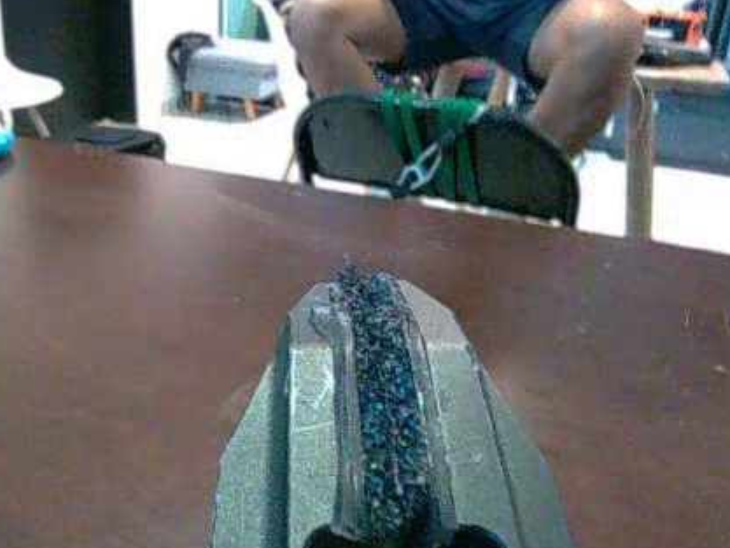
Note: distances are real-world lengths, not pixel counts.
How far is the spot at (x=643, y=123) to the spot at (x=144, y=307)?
1185 millimeters

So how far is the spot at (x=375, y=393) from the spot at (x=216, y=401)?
295 millimeters

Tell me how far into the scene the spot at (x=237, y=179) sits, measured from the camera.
682 millimeters

